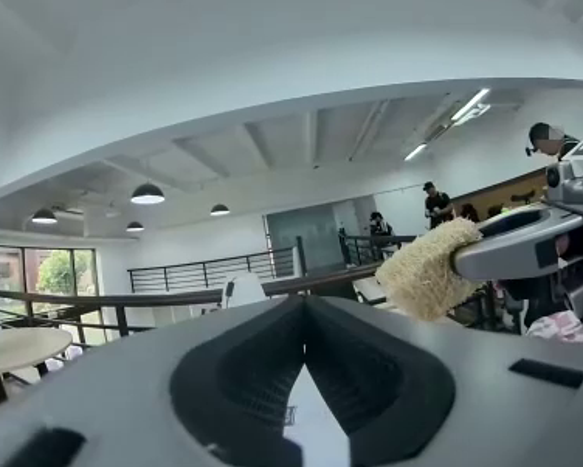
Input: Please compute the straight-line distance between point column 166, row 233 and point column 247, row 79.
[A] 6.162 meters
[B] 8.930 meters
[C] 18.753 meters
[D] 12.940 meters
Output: A
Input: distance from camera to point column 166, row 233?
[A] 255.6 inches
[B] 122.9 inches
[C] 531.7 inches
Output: A
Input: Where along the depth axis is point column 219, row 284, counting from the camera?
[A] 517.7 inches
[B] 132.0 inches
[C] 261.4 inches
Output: C
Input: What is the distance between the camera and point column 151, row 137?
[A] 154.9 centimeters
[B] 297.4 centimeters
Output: A
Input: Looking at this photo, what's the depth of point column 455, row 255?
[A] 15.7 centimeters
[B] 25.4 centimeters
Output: A
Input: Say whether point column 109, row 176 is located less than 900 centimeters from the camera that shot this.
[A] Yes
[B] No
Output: A
